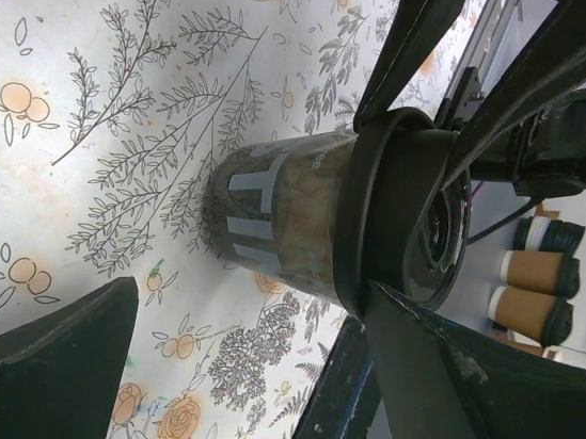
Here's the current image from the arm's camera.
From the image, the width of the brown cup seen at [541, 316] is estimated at 7 cm.
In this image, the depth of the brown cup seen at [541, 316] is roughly 64 cm.
